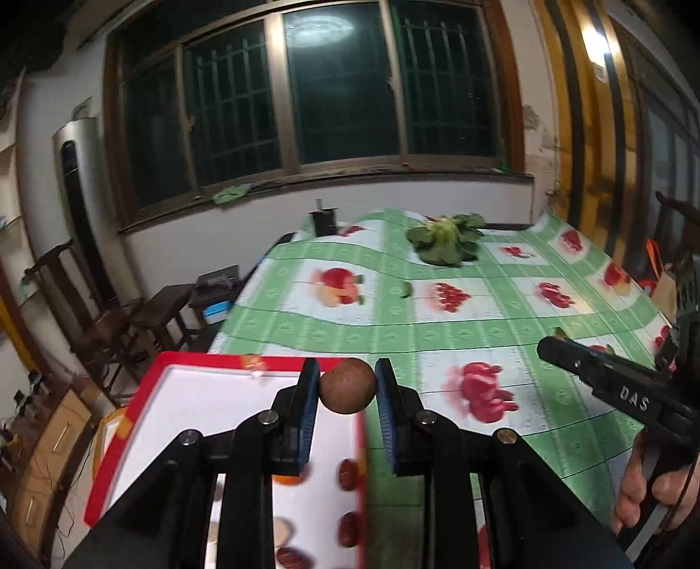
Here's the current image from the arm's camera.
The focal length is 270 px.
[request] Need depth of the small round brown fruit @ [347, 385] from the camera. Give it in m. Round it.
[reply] Roughly 0.10 metres from the viewpoint.
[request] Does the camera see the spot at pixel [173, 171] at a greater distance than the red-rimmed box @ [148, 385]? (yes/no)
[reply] yes
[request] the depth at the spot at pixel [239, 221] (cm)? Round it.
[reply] Close to 139 centimetres.
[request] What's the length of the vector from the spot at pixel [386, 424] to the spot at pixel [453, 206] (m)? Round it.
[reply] 1.45 metres or so.
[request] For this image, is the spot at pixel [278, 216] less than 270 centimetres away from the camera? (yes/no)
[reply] yes
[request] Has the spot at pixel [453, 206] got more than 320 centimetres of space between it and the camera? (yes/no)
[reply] no
